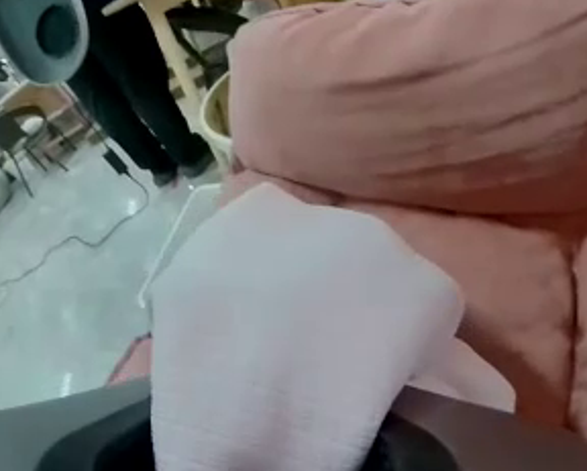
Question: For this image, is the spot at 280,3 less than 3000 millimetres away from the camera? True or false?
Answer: true

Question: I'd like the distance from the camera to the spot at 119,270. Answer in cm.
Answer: It's roughly 106.8 centimetres from the lens.

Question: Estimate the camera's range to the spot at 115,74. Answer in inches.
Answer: 35.0 inches from the camera.

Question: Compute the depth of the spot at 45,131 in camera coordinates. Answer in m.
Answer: The spot at 45,131 sits about 1.957 metres away.

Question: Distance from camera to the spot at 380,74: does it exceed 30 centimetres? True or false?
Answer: false

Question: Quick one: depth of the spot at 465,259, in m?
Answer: It's about 0.227 metres away.

